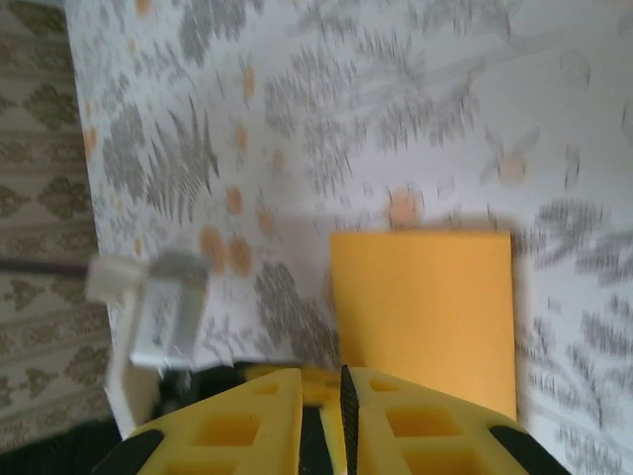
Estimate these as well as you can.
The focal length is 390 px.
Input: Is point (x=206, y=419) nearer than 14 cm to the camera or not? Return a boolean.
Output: True
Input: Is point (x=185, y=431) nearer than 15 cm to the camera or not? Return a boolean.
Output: True
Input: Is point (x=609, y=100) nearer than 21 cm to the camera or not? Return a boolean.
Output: True
